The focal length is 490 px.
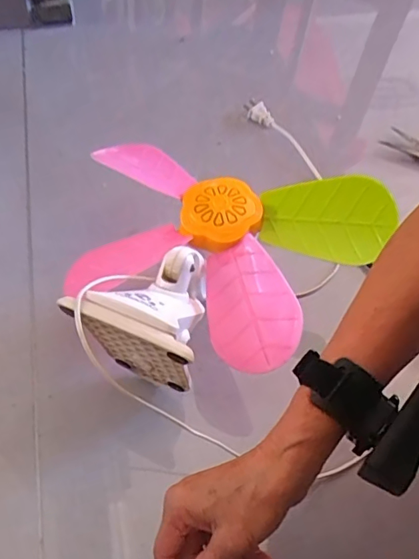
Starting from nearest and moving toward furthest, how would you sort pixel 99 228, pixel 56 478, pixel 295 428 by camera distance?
pixel 295 428, pixel 56 478, pixel 99 228

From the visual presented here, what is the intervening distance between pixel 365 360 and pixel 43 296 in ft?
1.10

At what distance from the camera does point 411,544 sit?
417 millimetres

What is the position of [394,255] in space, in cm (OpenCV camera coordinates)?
(11.7, -1.3, 33.5)

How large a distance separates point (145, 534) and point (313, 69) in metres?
1.50

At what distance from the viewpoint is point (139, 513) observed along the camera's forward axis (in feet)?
1.28

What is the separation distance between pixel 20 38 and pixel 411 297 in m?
0.71

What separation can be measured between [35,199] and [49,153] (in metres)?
0.09

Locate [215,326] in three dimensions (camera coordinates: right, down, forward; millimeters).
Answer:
(3, 43, 429)

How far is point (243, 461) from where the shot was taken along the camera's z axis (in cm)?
30.8

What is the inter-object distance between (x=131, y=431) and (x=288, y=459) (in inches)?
7.33

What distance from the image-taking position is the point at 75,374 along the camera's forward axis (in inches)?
18.30

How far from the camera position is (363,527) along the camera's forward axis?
16.62 inches

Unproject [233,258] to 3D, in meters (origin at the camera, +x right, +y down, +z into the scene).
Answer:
(0.019, -0.016, 0.454)

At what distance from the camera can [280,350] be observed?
40.5cm

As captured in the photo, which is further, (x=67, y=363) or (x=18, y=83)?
(x=18, y=83)

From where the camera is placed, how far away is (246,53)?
4.816ft

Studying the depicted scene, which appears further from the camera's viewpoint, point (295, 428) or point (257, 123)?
point (257, 123)

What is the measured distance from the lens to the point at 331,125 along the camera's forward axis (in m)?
1.70

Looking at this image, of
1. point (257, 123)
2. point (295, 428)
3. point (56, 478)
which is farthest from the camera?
point (257, 123)

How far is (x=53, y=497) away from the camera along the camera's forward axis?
1.287ft

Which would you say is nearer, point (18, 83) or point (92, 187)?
point (92, 187)

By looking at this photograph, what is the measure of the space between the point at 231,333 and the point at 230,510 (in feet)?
0.54
